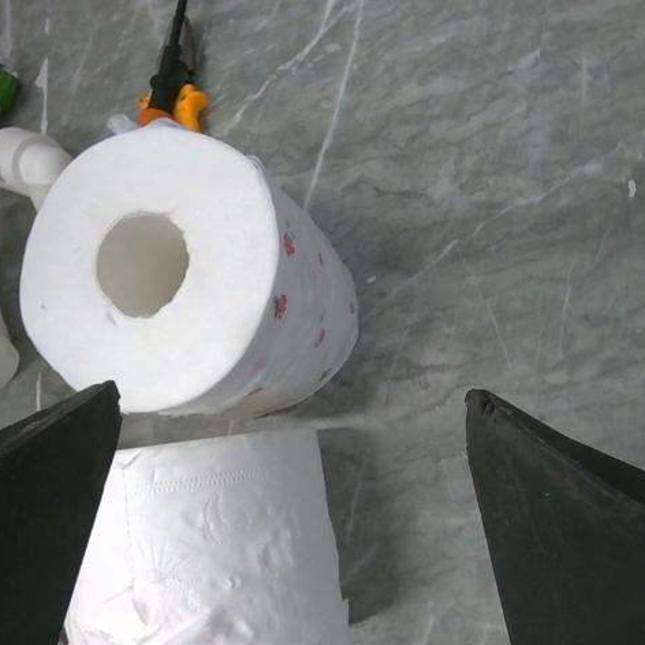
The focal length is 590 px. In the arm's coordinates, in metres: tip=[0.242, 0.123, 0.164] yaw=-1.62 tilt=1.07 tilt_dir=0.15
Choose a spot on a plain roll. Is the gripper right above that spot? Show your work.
Plain roll: pixel (208, 577)
Going straight down, the gripper lands at: (404, 411)
Offset right in the image ≈ -0.050 m
Offset up in the image ≈ -0.059 m
Image right, in the arm's axes = (cos(yaw), sin(yaw)) = (cos(-1.62), sin(-1.62)) = (-0.049, -0.999)
Image up, in the arm's axes = (-sin(yaw), cos(yaw)) = (0.999, -0.049)
Move = offset right * image right + offset up * image up = -0.050 * (-0.049, -0.999) + (-0.059) * (0.999, -0.049) = (-0.056, 0.053) m
New position = tip + move = (0.242, 0.123) + (-0.056, 0.053) = (0.186, 0.176) m
Distance to move = sqrt((-0.056)^2 + 0.053^2) = 0.077 m
Lined up (within 0.02 m)? 0.077 >= 0.02, so no
